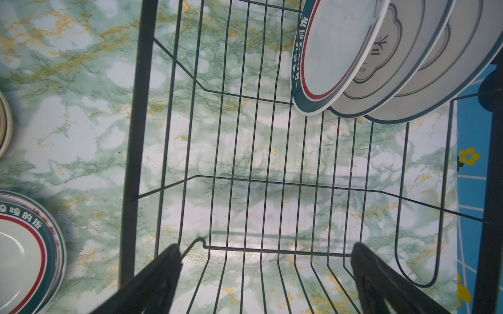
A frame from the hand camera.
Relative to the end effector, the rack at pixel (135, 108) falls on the left.
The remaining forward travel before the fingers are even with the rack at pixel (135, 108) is 6.8 cm.
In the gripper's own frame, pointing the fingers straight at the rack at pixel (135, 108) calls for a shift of 9.6 cm to the left and 5.7 cm up.
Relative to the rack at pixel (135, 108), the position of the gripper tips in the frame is lower.
